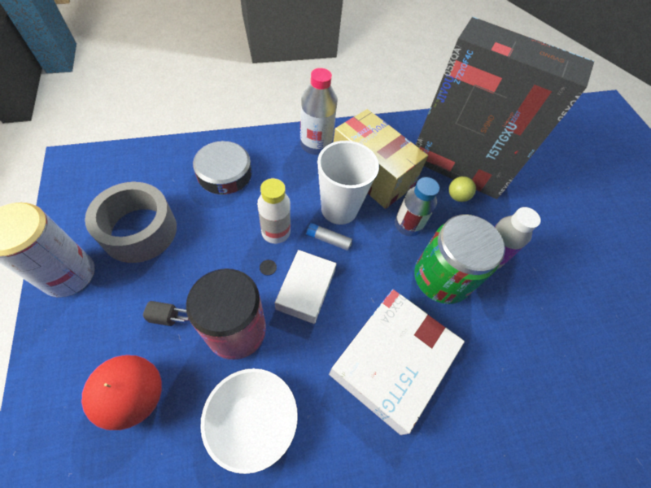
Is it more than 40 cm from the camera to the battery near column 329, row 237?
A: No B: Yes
B
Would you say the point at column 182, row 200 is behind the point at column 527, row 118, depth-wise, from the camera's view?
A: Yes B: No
A
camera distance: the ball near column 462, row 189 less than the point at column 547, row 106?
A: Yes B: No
B
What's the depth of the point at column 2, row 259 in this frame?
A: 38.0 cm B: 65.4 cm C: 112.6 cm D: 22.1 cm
A
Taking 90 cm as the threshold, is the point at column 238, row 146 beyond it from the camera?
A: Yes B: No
B
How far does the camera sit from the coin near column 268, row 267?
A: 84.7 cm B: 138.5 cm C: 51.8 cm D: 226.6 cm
C
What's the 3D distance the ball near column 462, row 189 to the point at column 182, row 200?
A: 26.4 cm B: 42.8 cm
B
